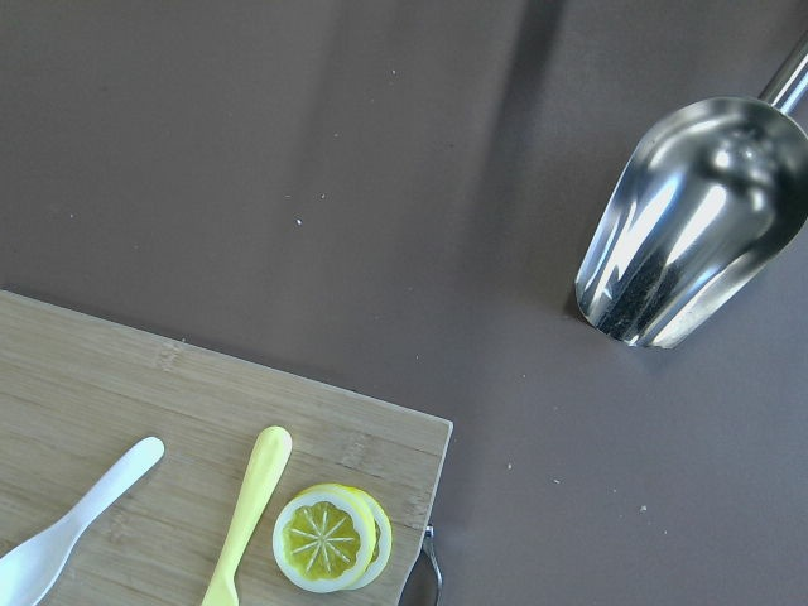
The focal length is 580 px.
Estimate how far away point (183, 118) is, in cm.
40.8
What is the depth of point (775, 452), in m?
0.337
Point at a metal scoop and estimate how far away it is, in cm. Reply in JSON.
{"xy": [708, 201], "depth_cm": 33.1}
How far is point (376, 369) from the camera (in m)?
0.372
